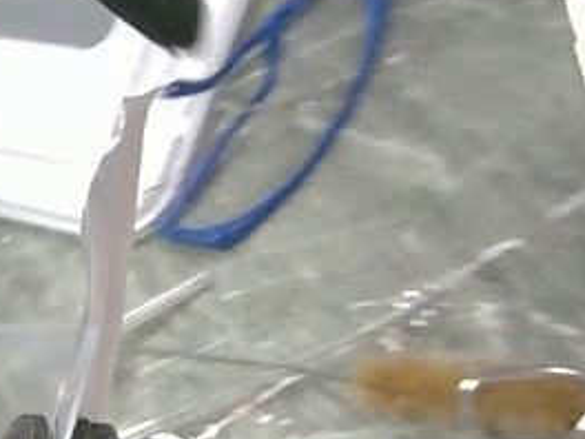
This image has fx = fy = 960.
From the viewpoint of this shot, is the surface at (444, 127) under 100 centimetres away?
(A) No (B) Yes
-> (B)
From the viewpoint of this shot, is the surface at (176, 386) under 70 centimetres away?
(A) Yes (B) No
-> (A)
From the viewpoint of this shot, is the surface at (200, 116) under 20 centimetres away?
(A) No (B) Yes
-> (A)
From the viewpoint of this shot, is the surface at (67, 103) under 32 centimetres away?
(A) Yes (B) No
-> (B)
From the viewpoint of this shot, is the surface at (173, 247) under 22 centimetres away?
(A) Yes (B) No
-> (B)
